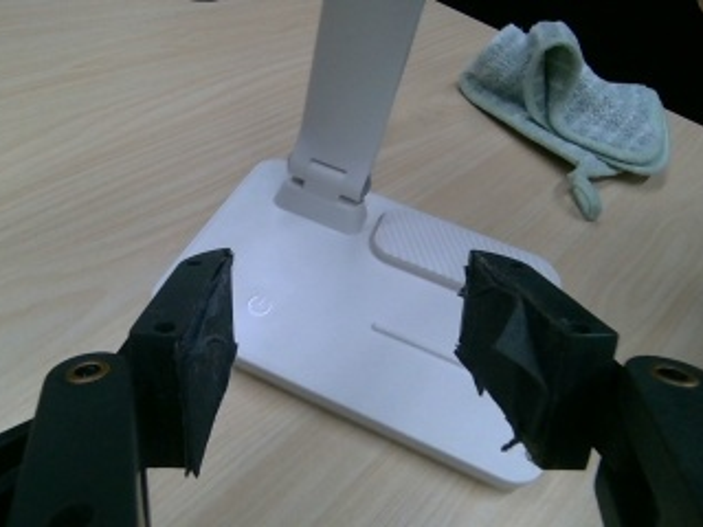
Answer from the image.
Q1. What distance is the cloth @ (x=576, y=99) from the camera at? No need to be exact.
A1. 0.37 metres.

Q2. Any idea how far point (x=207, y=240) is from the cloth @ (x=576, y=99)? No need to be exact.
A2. 0.30 metres.

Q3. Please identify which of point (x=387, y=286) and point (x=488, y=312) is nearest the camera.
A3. Point (x=488, y=312).

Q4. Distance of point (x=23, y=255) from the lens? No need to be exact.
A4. 0.21 metres.

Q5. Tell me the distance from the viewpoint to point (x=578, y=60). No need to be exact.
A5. 0.35 metres.

